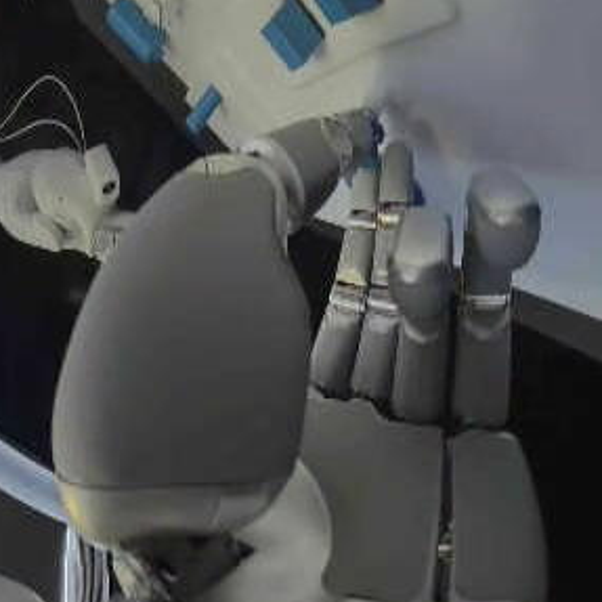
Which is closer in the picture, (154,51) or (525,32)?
(525,32)

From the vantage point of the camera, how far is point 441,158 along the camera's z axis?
12.6 cm

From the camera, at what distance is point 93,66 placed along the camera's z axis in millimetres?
417

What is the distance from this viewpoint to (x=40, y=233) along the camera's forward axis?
0.265 m

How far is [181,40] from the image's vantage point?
0.639ft

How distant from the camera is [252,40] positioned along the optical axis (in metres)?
0.139

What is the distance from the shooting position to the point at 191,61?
0.219 m

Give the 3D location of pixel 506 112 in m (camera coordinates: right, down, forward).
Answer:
(0.079, -0.053, 0.081)

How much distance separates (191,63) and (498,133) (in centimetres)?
26.7

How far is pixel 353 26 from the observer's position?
0.288 feet

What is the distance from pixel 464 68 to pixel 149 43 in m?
0.266

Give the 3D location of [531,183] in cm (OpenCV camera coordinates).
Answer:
(10.4, -3.6, 9.7)

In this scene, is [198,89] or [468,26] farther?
[198,89]

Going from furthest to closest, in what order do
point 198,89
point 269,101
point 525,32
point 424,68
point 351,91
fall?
point 198,89
point 269,101
point 351,91
point 424,68
point 525,32

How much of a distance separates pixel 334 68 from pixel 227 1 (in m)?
0.075

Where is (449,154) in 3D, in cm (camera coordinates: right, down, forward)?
(7.4, -5.5, 12.0)

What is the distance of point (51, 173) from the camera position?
245mm

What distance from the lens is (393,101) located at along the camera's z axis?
117mm

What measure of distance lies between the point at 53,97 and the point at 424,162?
0.691m

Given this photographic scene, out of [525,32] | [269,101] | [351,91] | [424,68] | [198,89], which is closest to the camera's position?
[525,32]

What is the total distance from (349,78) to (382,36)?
0.040 m

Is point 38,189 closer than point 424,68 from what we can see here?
No
